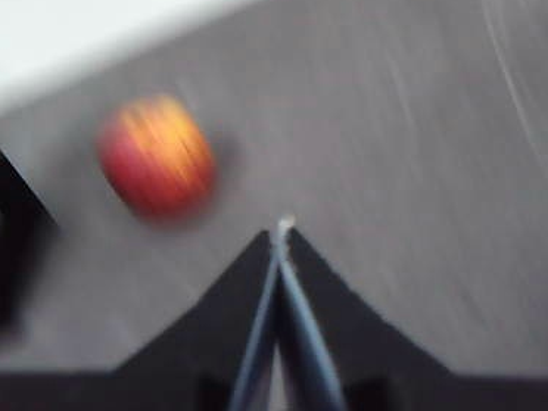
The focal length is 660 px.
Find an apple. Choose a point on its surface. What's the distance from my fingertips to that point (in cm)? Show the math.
Where the fingertips would meet: at (280, 245), depth ≈ 13.4 cm
Apple: at (155, 153), depth ≈ 43.6 cm
Forward = object depth − fingertip depth = 43.6 − 13.4 = 30.2 cm
Right of the fingertips ≈ -8.3 cm
Down from the fingertips ≈ -0.2 cm
Total distance = √(forward² + right² + down²) = √(30.2² + (-8.3)² + (-0.2)²) = 31.3 cm
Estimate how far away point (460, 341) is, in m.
0.307
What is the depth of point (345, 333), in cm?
8.9
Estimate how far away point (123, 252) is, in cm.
47.0
